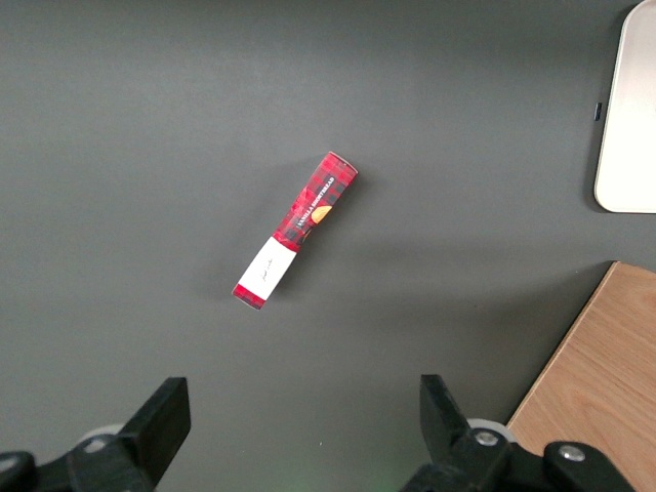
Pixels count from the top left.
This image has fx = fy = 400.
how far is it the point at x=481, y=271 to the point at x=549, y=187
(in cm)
14.9 centimetres
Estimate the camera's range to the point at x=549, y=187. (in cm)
55.1 centimetres
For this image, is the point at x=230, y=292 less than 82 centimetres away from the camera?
yep
